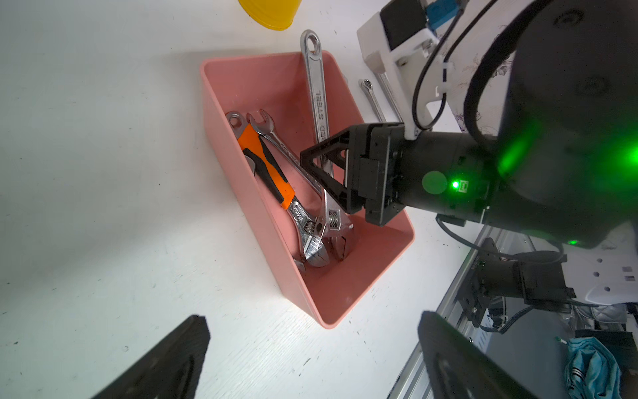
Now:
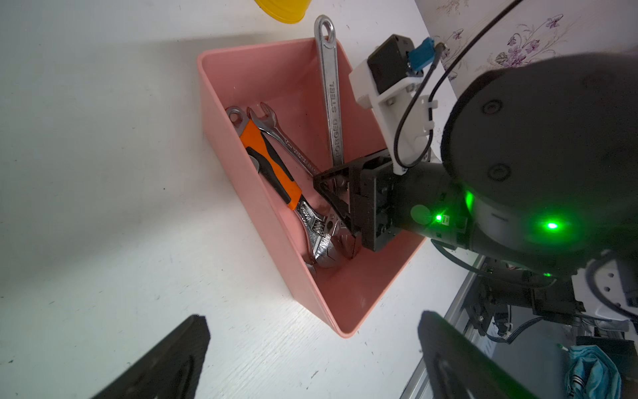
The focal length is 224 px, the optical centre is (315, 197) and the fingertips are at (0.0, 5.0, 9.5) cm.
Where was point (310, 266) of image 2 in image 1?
[300, 263]
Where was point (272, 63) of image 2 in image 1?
[266, 74]
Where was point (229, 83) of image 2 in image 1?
[228, 90]
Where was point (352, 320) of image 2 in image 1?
[335, 313]
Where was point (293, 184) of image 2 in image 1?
[287, 185]
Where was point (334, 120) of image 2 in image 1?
[321, 126]
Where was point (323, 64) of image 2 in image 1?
[309, 75]
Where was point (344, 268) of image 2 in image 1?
[333, 269]
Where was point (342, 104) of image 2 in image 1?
[328, 111]
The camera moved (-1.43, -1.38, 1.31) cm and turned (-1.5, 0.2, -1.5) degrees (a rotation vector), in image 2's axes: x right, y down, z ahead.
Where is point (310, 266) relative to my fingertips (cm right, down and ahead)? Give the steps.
In image 1: (300, 263)
Lens distortion: small
Without the rotation = (300, 263) rotated by (1.5, -0.2, 1.5) degrees = (298, 256)
Disparity in x = 298 - 310 = -12 px
Pixels from centre = 298 - 315 = -17 px
Depth = (focal length * move right - pixels from centre * move ahead) / disparity = (224 * (-1.43) - (-17) * 1.31) / (-12) = (-320.32 - (-22.27)) / (-12) = -298.05 / (-12) = 24.8 cm
Right of the camera: about -0.6 cm
Down from the camera: about 7.2 cm
Offset = (right, down, depth) - fingertips = (-0.6, 7.2, 24.8) - (0.0, 5.0, 9.5) = (-0.6, 2.2, 15.3) cm
Between the fingers? no
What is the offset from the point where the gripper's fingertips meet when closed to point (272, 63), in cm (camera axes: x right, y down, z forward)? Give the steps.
In image 1: (266, 74)
Lens distortion: small
Without the rotation = (266, 74) rotated by (1.5, -0.2, 1.5) degrees = (268, 65)
Disparity in x = 268 - 272 = -4 px, too small to triangulate
Depth: about 21.4 cm
Right of the camera: about -4.1 cm
Down from the camera: about -12.0 cm
Offset = (right, down, depth) - fingertips = (-4.1, -12.0, 21.4) - (0.0, 5.0, 9.5) = (-4.1, -17.0, 11.9) cm
Between the fingers? no
